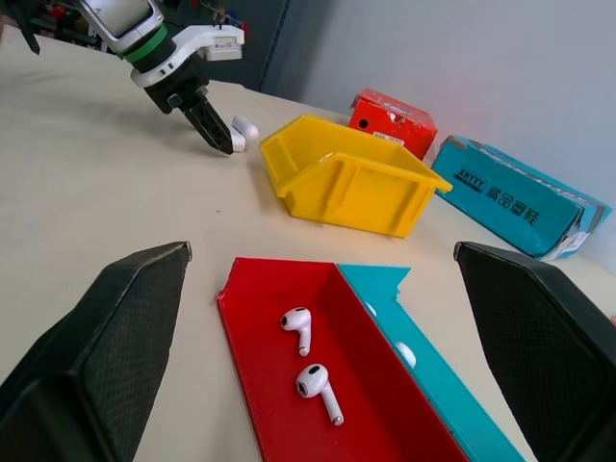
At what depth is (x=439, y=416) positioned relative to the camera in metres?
0.180

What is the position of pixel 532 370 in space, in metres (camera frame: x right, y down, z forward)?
(0.042, 0.026, 0.069)

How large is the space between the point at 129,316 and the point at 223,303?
177 mm

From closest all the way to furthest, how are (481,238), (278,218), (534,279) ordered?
(534,279) → (278,218) → (481,238)

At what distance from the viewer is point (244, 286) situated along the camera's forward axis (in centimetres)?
24.6

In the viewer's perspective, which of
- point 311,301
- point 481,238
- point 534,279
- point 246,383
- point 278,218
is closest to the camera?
point 534,279

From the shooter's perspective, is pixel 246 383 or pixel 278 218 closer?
pixel 246 383

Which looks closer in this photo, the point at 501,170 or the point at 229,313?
the point at 229,313

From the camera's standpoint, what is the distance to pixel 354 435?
0.640 ft

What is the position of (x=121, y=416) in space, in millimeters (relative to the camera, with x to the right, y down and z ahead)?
(-30, 31, 62)

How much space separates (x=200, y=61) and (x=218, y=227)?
0.202m

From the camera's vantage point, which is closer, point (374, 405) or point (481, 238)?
point (374, 405)

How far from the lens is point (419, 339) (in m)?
0.283

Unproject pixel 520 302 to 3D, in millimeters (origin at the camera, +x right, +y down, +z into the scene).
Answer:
(42, 15, 73)

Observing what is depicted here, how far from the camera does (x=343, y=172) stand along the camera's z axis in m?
0.361

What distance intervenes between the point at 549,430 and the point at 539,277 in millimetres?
26

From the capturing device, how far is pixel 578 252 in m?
0.675

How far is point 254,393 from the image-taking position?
7.71 inches

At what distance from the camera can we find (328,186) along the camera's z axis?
0.372 m

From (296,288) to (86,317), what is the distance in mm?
209

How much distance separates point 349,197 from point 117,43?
0.861 feet

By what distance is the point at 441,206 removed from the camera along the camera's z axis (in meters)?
0.627

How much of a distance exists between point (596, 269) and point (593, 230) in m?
0.096
